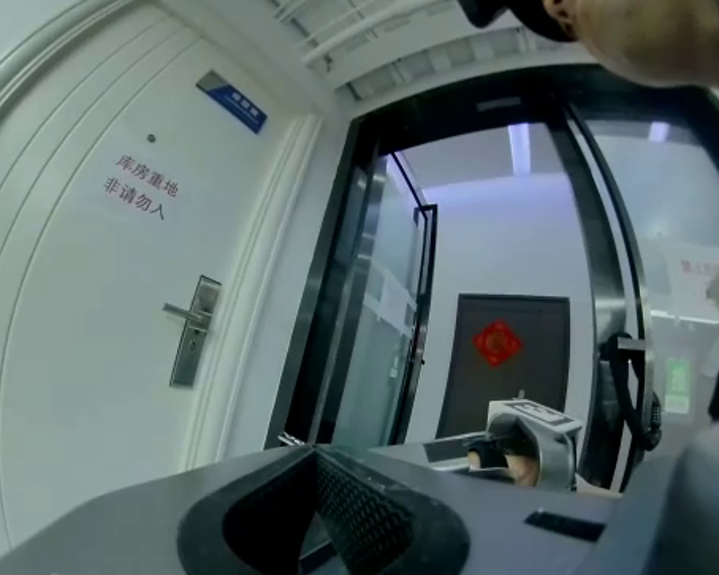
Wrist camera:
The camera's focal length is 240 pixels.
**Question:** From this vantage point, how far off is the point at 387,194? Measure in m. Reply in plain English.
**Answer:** Roughly 1.33 meters.

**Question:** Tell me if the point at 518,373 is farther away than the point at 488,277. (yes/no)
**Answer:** no

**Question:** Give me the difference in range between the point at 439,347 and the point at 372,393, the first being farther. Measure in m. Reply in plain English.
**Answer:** Looks like 2.58 meters.

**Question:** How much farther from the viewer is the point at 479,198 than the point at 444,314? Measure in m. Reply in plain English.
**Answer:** The point at 479,198 is 0.63 meters farther back.

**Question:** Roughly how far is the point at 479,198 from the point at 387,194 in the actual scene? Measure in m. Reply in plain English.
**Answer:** approx 4.00 meters

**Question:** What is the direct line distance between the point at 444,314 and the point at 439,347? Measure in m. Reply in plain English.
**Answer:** Roughly 0.55 meters.

